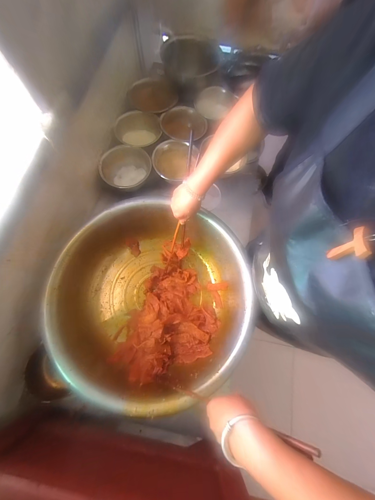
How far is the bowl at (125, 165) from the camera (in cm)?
74.7
